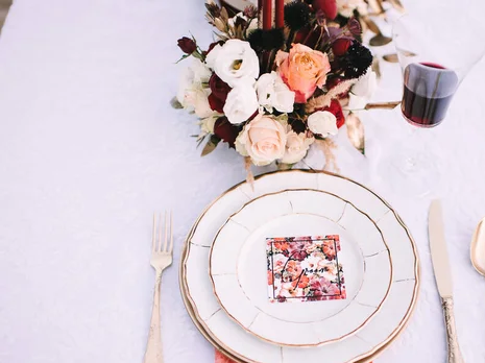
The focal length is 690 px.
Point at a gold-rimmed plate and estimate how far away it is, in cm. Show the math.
Location: (299, 356)
Endpoints: (180, 279), (416, 289)
Span in the image = √((416 − 180)² + (289 − 279)²) = 236 px
Physical span ≈ 24.3 cm
Distance = focal length × physical span ÷ span in the image = 690 × 24.3 ÷ 236 = 71.0 cm
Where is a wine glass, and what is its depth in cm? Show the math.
Location: (435, 59)
Endpoints: (417, 125), (449, 7)
Span in the image = √((449 − 417)² + (125 − 7)²) = 122 px
Physical span ≈ 14.2 cm
Distance = focal length × physical span ÷ span in the image = 690 × 14.2 ÷ 122 = 80.3 cm
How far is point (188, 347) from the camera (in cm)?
71.4
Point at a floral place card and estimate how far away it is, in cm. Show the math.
Location: (305, 269)
Endpoints: (267, 267), (342, 270)
Span in the image = √((342 − 267)² + (270 − 267)²) = 75 px
Physical span ≈ 8.1 cm
Distance = focal length × physical span ÷ span in the image = 690 × 8.1 ÷ 75 = 74.5 cm
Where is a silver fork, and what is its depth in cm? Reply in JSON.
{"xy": [160, 266], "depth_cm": 75.1}
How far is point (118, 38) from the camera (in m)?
0.96
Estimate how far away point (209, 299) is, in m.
0.71
